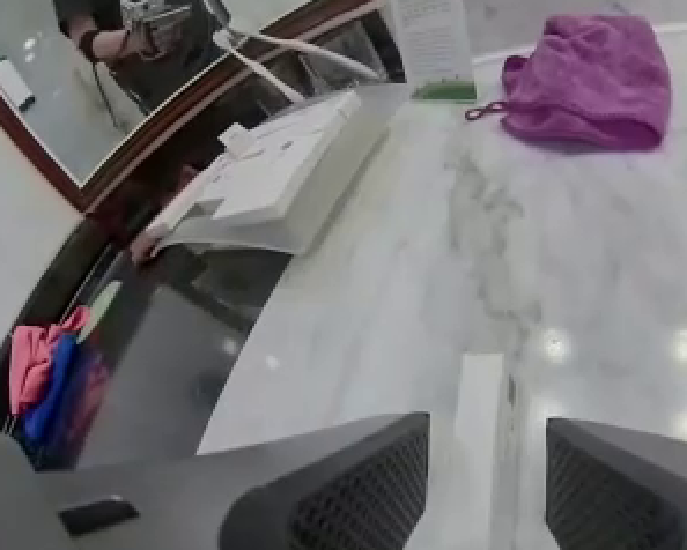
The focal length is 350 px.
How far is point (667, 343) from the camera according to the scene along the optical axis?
0.093 metres

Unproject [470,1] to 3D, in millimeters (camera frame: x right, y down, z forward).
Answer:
(106, -282, 278)

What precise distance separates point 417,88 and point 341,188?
154 millimetres

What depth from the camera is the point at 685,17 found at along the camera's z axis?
16.0 cm

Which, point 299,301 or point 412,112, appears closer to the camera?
point 299,301

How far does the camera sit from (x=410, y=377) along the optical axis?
0.164m

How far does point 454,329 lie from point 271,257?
0.616 feet

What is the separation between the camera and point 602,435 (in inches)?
2.90

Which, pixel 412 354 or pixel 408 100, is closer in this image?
pixel 412 354

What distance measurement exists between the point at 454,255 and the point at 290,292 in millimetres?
126

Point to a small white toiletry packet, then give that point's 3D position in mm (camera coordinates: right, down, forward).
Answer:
(482, 428), at (42, 52, 105)

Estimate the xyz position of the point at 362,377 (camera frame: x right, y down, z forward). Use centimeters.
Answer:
(0.8, 5.2, 18.1)

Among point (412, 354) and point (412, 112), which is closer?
point (412, 354)

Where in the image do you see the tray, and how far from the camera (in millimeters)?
[294, 190], 238 millimeters

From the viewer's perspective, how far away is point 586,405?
0.345ft

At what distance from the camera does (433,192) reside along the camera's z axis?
0.759 ft

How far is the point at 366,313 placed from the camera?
205 mm

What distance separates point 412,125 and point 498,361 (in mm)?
260

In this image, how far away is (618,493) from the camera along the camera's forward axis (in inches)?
2.20
